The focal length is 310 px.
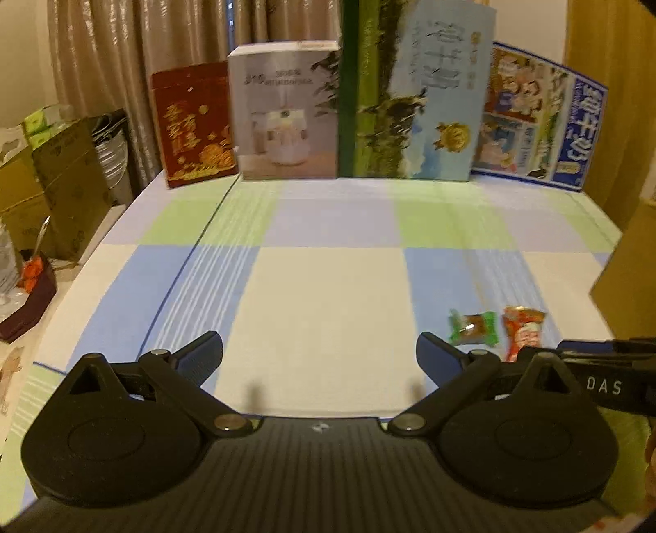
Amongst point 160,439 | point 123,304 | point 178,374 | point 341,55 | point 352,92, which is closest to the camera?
point 160,439

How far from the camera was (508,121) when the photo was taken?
373 mm

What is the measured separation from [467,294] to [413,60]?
0.897 feet

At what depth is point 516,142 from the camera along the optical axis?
39.1 centimetres

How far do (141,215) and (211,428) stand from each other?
36.7 centimetres

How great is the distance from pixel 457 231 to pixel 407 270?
0.097 m

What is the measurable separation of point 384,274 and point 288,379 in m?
0.129

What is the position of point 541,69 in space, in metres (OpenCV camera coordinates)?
(0.335, -0.289, 0.303)

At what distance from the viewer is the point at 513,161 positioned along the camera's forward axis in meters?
0.413

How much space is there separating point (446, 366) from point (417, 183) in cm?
34.2

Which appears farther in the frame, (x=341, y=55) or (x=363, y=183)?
(x=363, y=183)

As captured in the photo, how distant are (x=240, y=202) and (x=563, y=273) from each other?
39.5cm

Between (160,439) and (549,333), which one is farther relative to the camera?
(549,333)

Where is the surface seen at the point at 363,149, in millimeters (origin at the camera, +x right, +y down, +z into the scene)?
(56, -145, 380)

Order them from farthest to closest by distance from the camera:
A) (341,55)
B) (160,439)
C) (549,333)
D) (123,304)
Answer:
1. (341,55)
2. (123,304)
3. (549,333)
4. (160,439)

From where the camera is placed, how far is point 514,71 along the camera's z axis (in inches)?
12.53

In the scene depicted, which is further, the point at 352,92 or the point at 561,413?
the point at 352,92

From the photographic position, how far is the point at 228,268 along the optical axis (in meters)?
0.277

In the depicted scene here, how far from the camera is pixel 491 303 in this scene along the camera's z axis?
24.2 cm

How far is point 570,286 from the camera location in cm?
25.2

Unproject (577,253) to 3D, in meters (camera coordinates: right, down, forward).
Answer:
(0.334, -0.008, 0.292)

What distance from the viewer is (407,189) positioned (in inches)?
15.33

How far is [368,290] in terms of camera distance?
0.846 feet
